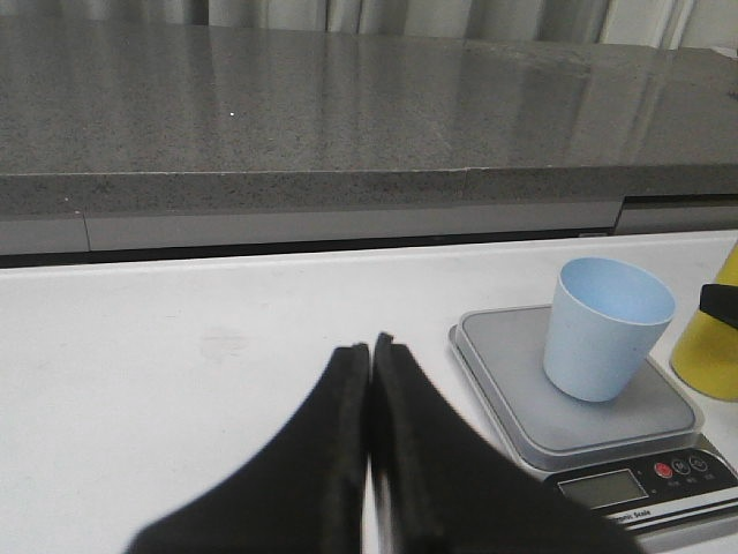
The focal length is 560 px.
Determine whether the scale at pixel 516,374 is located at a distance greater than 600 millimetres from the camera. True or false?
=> false
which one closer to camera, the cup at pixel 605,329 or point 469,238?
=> cup at pixel 605,329
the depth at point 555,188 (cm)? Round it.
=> 62
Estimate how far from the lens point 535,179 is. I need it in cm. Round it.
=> 61
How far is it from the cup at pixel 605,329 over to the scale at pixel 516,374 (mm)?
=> 88
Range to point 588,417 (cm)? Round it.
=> 40
